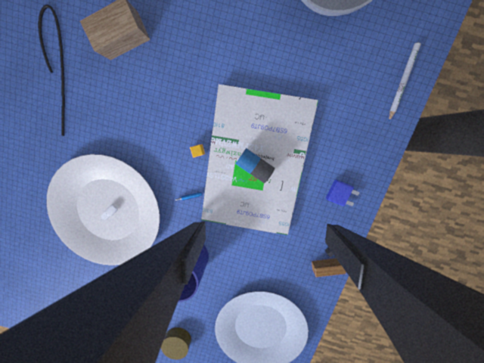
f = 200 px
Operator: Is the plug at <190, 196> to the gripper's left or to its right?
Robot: To center on the plug at <190, 196>, the arm must translate left.
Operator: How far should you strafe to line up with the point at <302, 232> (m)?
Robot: Measured left/right from the fingertips, the point at <302, 232> sits 0.098 metres to the right.
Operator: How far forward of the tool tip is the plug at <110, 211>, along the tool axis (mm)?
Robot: The forward offset of the plug at <110, 211> from the gripper's fingertips along the approach axis is 261 millimetres.
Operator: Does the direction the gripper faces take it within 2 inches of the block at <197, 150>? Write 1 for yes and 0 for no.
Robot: 0
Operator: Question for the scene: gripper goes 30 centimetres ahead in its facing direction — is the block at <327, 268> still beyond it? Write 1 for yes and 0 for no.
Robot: 0
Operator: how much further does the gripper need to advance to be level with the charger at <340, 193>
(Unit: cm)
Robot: The gripper's remaining advance to be level with the charger at <340, 193> is 25.3 centimetres.
